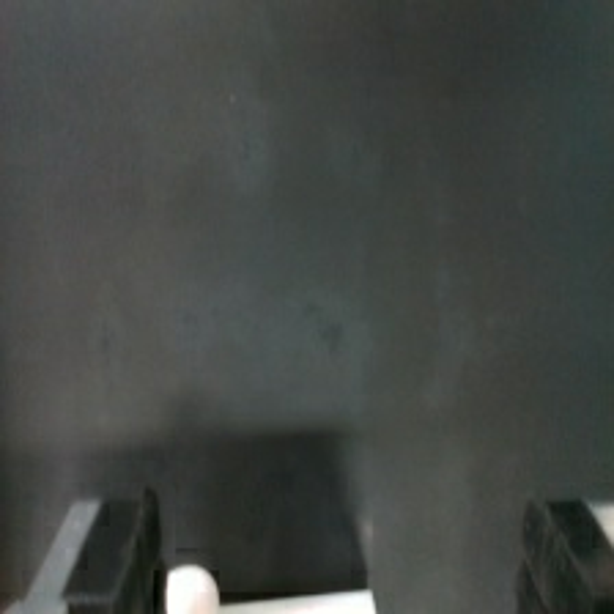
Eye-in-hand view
Guess how far pixel 56,434 is from the lens.
(A) 34.0cm (B) 21.2cm (C) 13.2cm
Answer: C
Estimate how far pixel 253,538 lies from pixel 481,549 in the physical scene.
(A) 18.1cm (B) 7.8cm (C) 11.9cm (D) 27.5cm
Answer: B
From the camera's point of view, is pixel 157,94 more than 30cm away?
(A) Yes (B) No
Answer: B
Give the depth of pixel 431,470 relative to the camera.
(A) 6.6cm (B) 14.4cm
Answer: B
I want to know how far pixel 97,398 is from the camera.
(A) 25.4cm (B) 13.1cm
Answer: B
